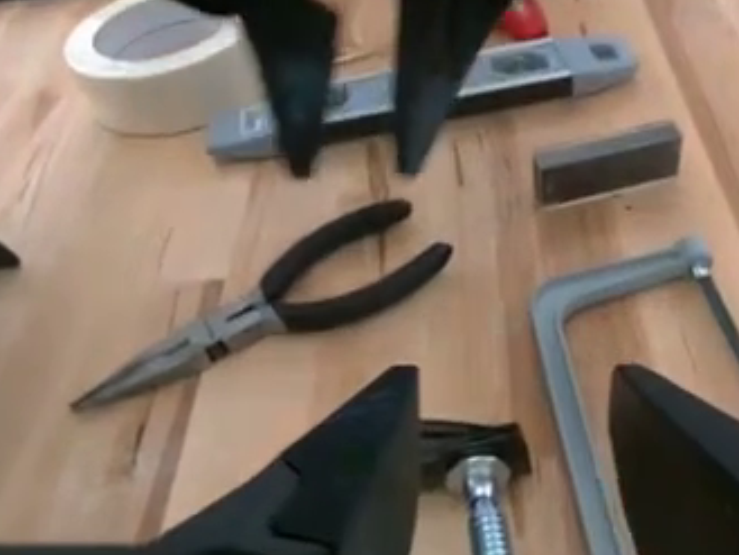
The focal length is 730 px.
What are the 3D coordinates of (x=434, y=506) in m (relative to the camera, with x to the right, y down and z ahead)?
(0.022, 0.074, 0.235)

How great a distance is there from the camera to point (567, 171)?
312 millimetres

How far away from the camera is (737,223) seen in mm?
293

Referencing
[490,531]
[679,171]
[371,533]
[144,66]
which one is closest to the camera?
[371,533]

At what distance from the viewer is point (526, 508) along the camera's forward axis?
22.8 centimetres

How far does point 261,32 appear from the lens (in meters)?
0.251

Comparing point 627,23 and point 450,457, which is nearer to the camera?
point 450,457

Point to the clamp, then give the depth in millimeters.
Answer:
(493, 540), 207 millimeters

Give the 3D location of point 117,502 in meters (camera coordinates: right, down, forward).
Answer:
(-0.085, 0.078, 0.262)

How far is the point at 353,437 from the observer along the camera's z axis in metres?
0.080

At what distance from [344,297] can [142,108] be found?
18.6 centimetres

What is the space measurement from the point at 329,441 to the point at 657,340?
0.700ft

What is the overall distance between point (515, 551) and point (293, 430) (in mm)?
91

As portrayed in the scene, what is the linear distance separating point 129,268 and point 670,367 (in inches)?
9.41

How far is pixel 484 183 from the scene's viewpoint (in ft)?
1.118

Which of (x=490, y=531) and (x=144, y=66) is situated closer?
(x=490, y=531)

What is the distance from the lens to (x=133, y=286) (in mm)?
338

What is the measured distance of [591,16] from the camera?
0.428m
